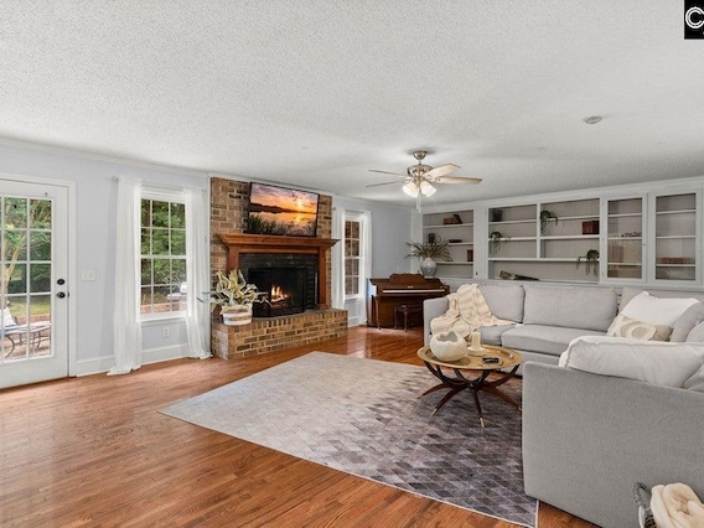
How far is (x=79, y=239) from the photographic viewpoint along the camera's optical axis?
4.28 meters

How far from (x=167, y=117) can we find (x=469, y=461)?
127 inches

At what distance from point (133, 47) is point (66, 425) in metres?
2.63

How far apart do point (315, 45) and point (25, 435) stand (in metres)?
3.18

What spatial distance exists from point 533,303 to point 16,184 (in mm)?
5485

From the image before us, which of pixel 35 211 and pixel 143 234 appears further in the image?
pixel 143 234

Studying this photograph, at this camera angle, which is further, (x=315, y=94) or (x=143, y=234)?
(x=143, y=234)

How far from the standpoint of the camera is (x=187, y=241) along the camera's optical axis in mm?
5056

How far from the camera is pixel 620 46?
202 cm

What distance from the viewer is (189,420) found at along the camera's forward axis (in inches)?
120

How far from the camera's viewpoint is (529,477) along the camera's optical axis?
1998mm

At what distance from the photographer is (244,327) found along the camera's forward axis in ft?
16.7

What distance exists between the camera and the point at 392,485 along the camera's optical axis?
2.16m

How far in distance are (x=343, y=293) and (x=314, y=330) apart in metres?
1.26

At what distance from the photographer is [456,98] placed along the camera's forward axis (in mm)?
2743

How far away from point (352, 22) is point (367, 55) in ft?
0.99

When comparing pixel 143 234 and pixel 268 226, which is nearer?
pixel 143 234

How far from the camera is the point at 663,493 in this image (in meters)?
1.45

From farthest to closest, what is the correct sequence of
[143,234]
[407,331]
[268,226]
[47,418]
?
[407,331]
[268,226]
[143,234]
[47,418]

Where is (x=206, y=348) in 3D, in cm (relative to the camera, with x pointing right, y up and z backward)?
(-184, -108, -519)

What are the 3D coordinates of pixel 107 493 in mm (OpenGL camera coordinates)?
(-1263, -1188, -2126)

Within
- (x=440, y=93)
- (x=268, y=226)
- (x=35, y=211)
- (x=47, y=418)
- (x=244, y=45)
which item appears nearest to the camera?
(x=244, y=45)

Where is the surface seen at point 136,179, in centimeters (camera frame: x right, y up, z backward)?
(-240, 95, -459)
